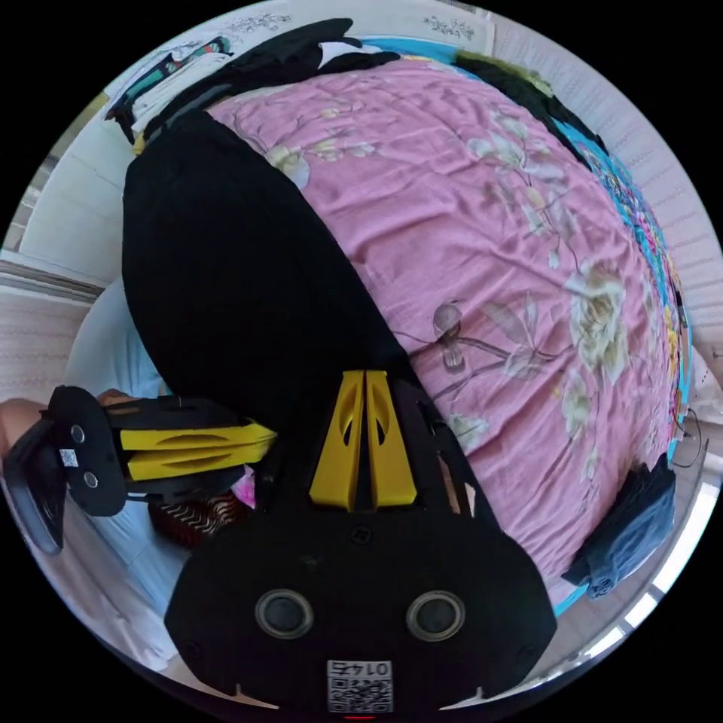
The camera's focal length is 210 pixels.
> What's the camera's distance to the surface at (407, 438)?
Approximately 3.0 in.
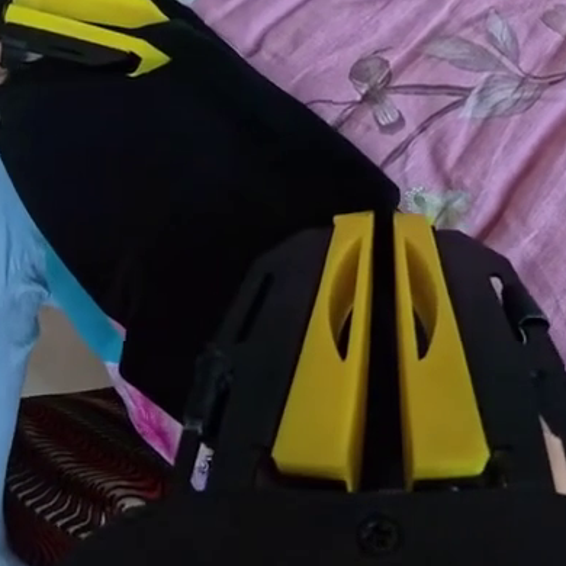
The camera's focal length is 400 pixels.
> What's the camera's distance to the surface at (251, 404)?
Approximately 2.9 in.
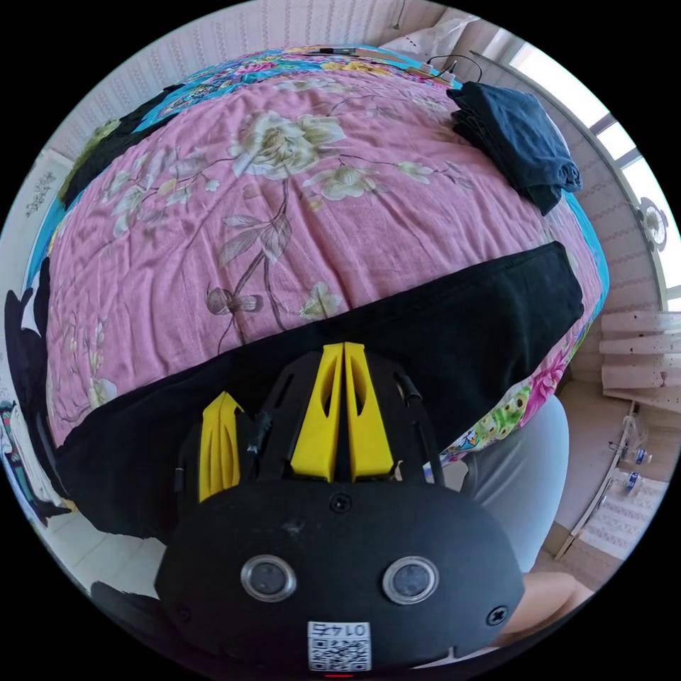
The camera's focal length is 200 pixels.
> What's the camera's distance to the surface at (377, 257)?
Approximately 6.3 in.
